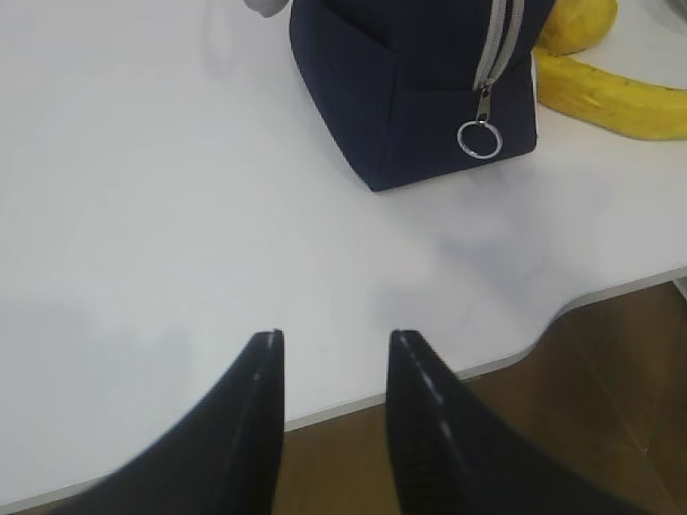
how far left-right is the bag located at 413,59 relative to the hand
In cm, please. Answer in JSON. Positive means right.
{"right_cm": 5}

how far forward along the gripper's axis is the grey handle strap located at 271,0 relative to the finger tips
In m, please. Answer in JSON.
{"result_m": 0.31}

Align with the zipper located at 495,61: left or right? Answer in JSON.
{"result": "right"}

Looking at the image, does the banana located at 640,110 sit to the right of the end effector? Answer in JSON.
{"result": true}

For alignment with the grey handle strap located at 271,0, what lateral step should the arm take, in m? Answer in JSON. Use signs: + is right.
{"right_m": -0.04}

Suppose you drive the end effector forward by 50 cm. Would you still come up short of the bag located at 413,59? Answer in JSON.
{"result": false}

